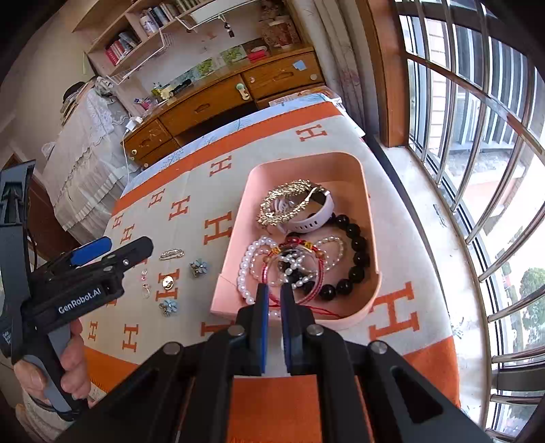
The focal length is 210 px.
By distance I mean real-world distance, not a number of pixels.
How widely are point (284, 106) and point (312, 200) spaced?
13.24 inches

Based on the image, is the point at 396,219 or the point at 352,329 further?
the point at 396,219

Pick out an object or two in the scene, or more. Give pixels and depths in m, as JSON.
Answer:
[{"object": "gold leaf hair clip", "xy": [284, 201], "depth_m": 0.237}, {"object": "pink rectangular tray", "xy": [349, 190], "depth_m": 0.227}]

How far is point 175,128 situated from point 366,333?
3.838 feet

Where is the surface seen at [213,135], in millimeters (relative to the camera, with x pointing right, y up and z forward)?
(-154, 255, 473)

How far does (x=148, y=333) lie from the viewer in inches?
8.96

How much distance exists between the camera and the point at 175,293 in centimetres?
24.7

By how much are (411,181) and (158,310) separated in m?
0.790

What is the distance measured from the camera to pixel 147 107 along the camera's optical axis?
3.495 feet

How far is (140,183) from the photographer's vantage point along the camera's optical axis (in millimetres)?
508

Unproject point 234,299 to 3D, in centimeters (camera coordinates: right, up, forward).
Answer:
(-3.6, -6.1, 18.7)

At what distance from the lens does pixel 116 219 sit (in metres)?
0.461

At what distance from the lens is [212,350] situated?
6.6 centimetres

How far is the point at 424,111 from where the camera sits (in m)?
0.522

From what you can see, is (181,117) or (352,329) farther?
(181,117)

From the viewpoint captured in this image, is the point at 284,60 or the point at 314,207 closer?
the point at 314,207

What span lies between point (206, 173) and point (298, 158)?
0.700ft

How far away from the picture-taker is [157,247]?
0.311 meters
